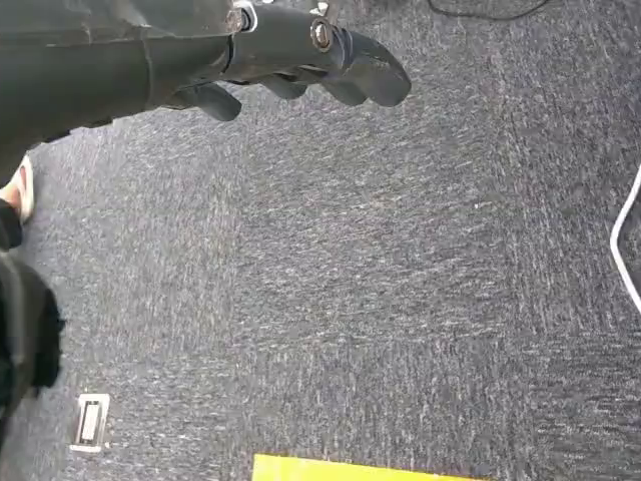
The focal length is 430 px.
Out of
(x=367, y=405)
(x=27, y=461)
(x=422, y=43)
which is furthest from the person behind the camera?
(x=27, y=461)

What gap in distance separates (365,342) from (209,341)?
0.994 feet

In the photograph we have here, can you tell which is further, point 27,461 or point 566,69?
point 27,461

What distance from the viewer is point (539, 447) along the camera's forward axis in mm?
473

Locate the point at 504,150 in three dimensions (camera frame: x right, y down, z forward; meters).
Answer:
(0.257, -0.126, 0.609)

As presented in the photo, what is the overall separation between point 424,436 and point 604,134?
1.468ft

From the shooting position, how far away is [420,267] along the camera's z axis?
23.84 inches

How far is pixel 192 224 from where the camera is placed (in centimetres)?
85.5

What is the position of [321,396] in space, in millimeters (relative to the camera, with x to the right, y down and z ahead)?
(0, 227, 623)

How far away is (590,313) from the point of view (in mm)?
497

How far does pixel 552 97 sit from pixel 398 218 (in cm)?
27.0

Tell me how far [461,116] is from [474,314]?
0.301 meters

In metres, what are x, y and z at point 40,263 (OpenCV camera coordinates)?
(-0.743, 0.060, 1.102)

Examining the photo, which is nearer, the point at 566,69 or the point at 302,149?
the point at 566,69

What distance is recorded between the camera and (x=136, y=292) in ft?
2.917

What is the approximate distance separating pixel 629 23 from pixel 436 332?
19.76 inches

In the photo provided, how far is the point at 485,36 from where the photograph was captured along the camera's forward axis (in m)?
0.690

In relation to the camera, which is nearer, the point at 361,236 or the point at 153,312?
the point at 361,236

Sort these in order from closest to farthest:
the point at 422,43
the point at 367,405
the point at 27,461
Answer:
the point at 367,405, the point at 422,43, the point at 27,461

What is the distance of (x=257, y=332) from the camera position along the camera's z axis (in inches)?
27.99

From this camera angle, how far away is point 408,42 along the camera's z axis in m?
0.751

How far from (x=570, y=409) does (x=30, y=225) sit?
1.329 meters

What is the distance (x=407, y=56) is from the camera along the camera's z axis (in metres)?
0.742
